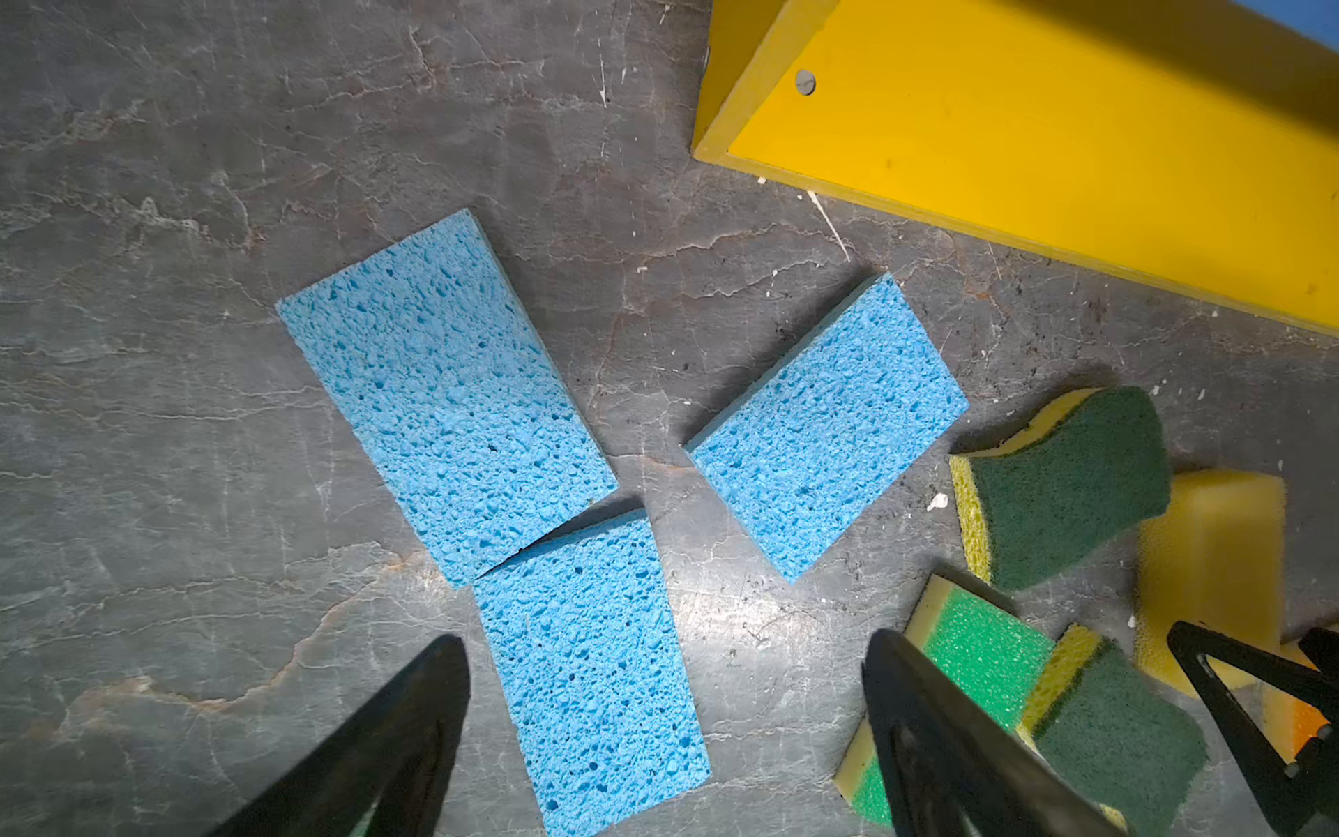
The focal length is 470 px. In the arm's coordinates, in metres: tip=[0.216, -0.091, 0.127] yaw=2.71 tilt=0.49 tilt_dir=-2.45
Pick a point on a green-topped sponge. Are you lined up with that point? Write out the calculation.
Green-topped sponge: pixel (1076, 478)
Where the gripper would land: (612, 516)
Error right in the image ~ 0.228 m
Error up in the image ~ 0.008 m
Image right, in the arm's axes = (cos(yaw), sin(yaw)) = (cos(2.71), sin(2.71)) = (-0.908, 0.418)
Image up, in the arm's axes = (-sin(yaw), cos(yaw)) = (-0.418, -0.908)
Move = error right * image right + error up * image up = 0.228 * (-0.908, 0.418) + 0.008 * (-0.418, -0.908) = (-0.210, 0.088) m
New position = tip + move = (0.216, -0.091) + (-0.210, 0.088) = (0.006, -0.003) m
Distance to move = sqrt((-0.210)**2 + 0.088**2) = 0.228 m
Lined up (within 0.02 m)? 0.228 >= 0.02, so no
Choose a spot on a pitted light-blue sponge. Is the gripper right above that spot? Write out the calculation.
Pitted light-blue sponge: pixel (415, 338)
Where the gripper would land: (612, 516)
Error right in the image ~ -0.074 m
Error up in the image ~ 0.070 m
Image right, in the arm's axes = (cos(yaw), sin(yaw)) = (cos(2.71), sin(2.71)) = (-0.908, 0.418)
Image up, in the arm's axes = (-sin(yaw), cos(yaw)) = (-0.418, -0.908)
Move = error right * image right + error up * image up = -0.074 * (-0.908, 0.418) + 0.070 * (-0.418, -0.908) = (0.038, -0.094) m
New position = tip + move = (0.216, -0.091) + (0.038, -0.094) = (0.254, -0.185) m
Distance to move = sqrt(0.038**2 + (-0.094)**2) = 0.101 m
Lined up (within 0.02 m)? 0.101 >= 0.02, so no
